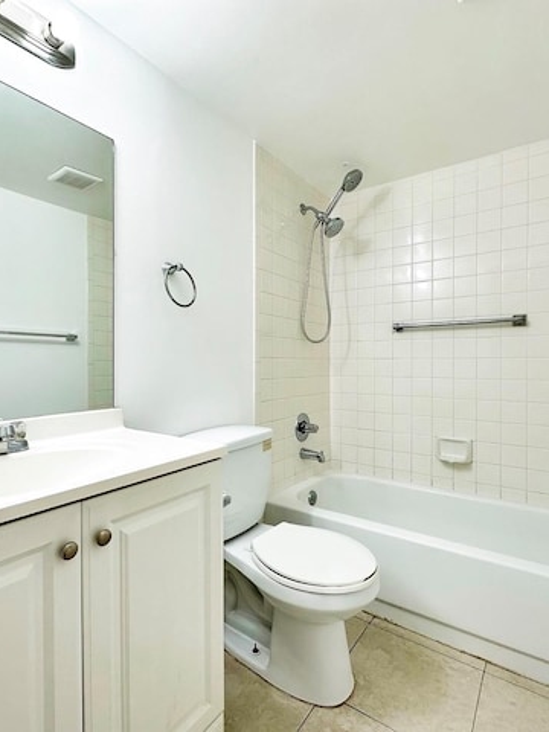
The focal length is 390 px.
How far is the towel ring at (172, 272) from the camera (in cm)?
146.4
